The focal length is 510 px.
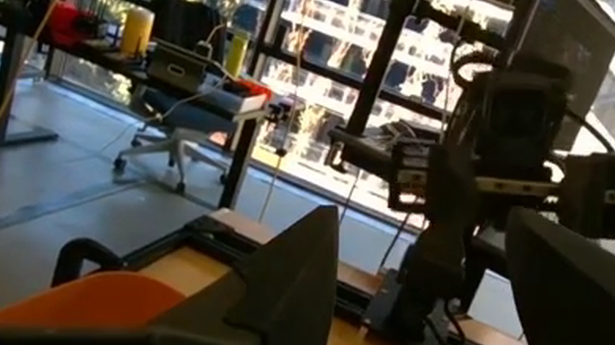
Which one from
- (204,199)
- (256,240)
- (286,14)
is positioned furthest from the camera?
(286,14)

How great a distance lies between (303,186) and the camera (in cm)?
366.4

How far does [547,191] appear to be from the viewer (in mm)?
381

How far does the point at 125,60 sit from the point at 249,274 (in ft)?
7.94

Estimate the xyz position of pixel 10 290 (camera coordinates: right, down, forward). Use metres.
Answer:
(-1.054, 0.420, 2.003)

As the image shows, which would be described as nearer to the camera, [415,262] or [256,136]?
[415,262]

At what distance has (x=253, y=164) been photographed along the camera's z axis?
145.40 inches

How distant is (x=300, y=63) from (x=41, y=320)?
10.831ft

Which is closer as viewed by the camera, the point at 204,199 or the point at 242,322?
the point at 242,322

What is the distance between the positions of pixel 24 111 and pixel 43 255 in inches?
72.19

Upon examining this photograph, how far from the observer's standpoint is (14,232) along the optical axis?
2.37 meters

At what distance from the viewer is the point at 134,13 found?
8.327 ft

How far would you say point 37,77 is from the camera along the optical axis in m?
4.34

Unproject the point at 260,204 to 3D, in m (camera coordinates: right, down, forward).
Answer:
(-0.277, 0.192, 3.252)

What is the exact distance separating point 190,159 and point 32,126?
980mm

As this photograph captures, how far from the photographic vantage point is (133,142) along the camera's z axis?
3570 millimetres

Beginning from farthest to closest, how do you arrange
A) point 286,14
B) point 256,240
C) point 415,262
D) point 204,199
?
point 286,14
point 204,199
point 256,240
point 415,262

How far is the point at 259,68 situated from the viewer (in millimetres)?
3738

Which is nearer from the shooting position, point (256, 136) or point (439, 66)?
point (256, 136)

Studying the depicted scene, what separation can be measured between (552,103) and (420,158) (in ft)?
0.37

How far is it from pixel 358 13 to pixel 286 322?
11.834 ft

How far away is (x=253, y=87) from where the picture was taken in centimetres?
237.3

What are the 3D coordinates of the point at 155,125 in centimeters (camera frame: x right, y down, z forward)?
(-95.9, -30.8, 340.7)
